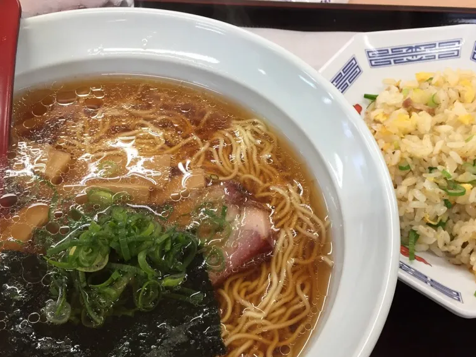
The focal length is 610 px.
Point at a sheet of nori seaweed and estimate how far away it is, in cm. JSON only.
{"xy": [90, 345], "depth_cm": 23.2}
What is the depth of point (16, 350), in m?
0.230
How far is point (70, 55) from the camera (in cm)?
29.1
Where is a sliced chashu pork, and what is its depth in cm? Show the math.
Location: (243, 228)
Opposite edges: (228, 181), (249, 266)
Span in pixels = √((249 - 228)² + (266 - 181)²) = 88 px
Actual span ≈ 3.8 cm
Distance from the camera = focal length × actual span / span in pixels = 610 × 3.8 / 88 = 26.3 cm
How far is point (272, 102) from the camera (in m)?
0.281
